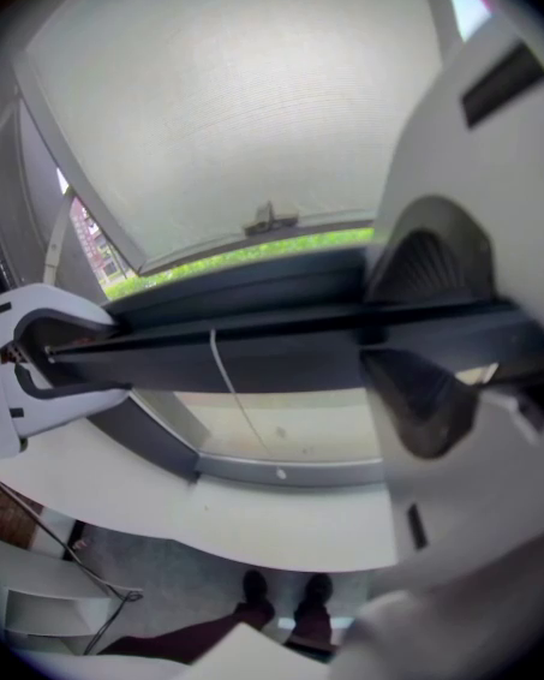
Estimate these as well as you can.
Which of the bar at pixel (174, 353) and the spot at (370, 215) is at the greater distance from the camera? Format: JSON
{"answer": "spot at (370, 215)"}
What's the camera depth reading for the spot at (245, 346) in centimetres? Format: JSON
{"answer_cm": 12}
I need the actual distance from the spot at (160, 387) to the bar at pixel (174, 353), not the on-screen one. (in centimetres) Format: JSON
{"answer_cm": 8}
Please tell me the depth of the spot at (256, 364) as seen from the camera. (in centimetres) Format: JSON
{"answer_cm": 14}
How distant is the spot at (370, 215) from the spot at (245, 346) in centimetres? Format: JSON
{"answer_cm": 38}
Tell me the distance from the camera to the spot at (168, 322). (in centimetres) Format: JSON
{"answer_cm": 14}
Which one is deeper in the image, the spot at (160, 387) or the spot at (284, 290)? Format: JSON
{"answer": "spot at (160, 387)"}
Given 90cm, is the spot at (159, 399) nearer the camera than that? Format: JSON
{"answer": true}
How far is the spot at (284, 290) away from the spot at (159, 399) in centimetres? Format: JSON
{"answer_cm": 61}
